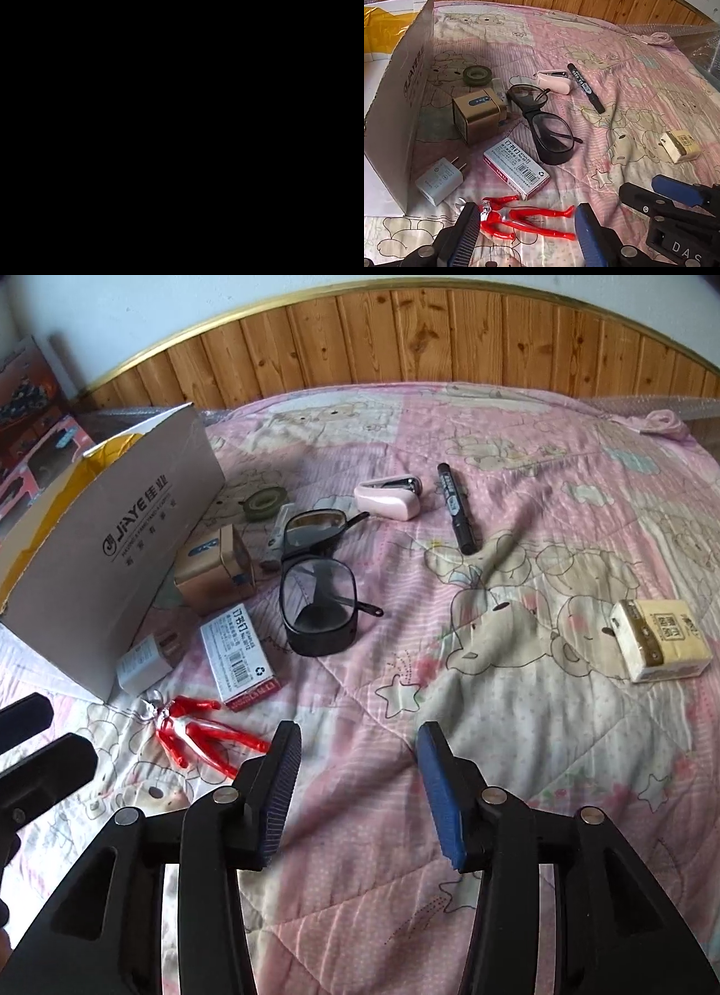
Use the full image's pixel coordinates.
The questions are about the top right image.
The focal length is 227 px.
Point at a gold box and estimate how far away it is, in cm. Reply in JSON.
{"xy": [479, 116], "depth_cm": 24.4}
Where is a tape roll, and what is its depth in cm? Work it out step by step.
Pixel: (477, 75)
Edges: (462, 76), (492, 76)
Size in the image = 492 - 462 = 30 px
Physical size ~ 4.8 cm
Distance = focal length * physical size / size in the image = 227 * 4.8 / 30 = 36.3 cm
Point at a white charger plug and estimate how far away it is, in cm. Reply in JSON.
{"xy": [440, 181], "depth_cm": 21.3}
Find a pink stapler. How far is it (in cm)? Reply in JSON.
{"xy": [555, 79], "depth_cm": 35.5}
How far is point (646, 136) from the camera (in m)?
0.34
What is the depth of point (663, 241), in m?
0.10
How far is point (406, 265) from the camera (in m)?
0.07
